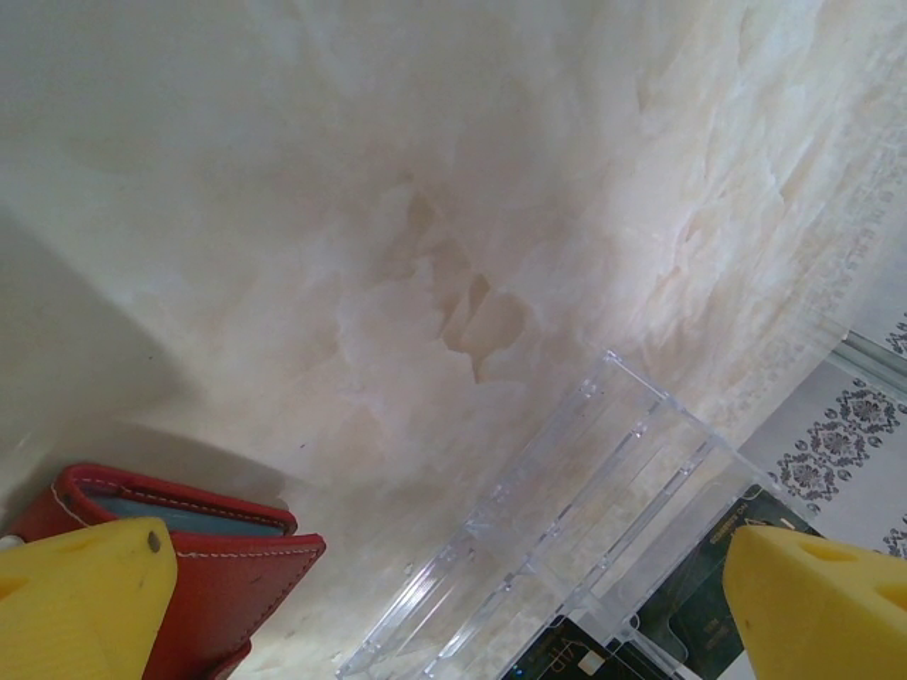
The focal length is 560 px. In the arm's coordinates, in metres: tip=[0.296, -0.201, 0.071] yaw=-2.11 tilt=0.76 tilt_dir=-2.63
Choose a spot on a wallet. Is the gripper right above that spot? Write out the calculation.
Wallet: at (241, 558)
Where the gripper would land: (283, 353)
Gap right in the image ≈ -0.029 m
Gap up in the image ≈ -0.032 m
Image right, in the arm's axes = (cos(yaw), sin(yaw)) = (cos(-2.11), sin(-2.11)) = (-0.513, -0.858)
Image up, in the arm's axes = (-sin(yaw), cos(yaw)) = (0.858, -0.513)
Move = gap right · image right + gap up · image up = -0.029 · (-0.513, -0.858) + (-0.032) · (0.858, -0.513) = (-0.013, 0.041) m
Goal = tip + move = (0.296, -0.201) + (-0.013, 0.041) = (0.283, -0.160) m
Length of the move = √((-0.013)² + 0.041²) = 0.043 m
Lined up (within 0.02 m)? 0.043 ≥ 0.02, so no
